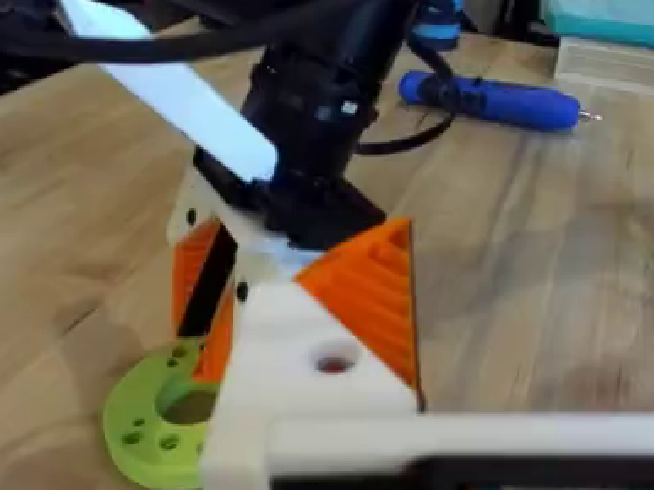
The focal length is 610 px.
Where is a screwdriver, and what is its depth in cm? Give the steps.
Pixel: (536, 108)
Opposite edges: (399, 89), (599, 117)
Size in the image = √((599 - 399)² + (117 - 89)²) = 202 px
Actual size ≈ 24.4 cm
Depth = focal length × actual size / size in the image = 610 × 24.4 / 202 = 73.7 cm
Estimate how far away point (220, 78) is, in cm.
74.2
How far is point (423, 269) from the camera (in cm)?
46.8
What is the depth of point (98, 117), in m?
0.632
